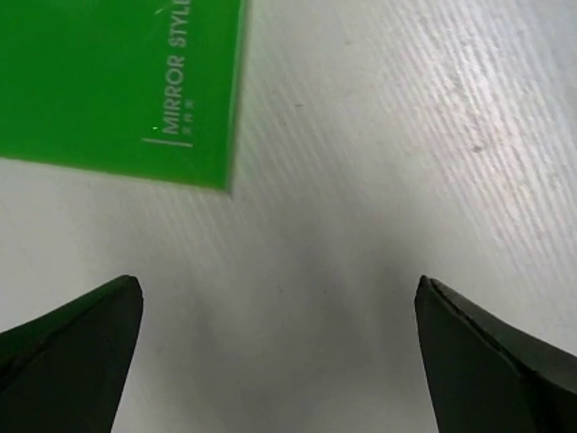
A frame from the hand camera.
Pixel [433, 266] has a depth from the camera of 0.205 m.
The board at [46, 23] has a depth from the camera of 0.221 m.
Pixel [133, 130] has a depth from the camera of 0.214 m.
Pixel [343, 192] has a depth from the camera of 0.210 m.
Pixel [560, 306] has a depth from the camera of 0.197 m.
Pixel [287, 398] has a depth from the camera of 0.223 m.
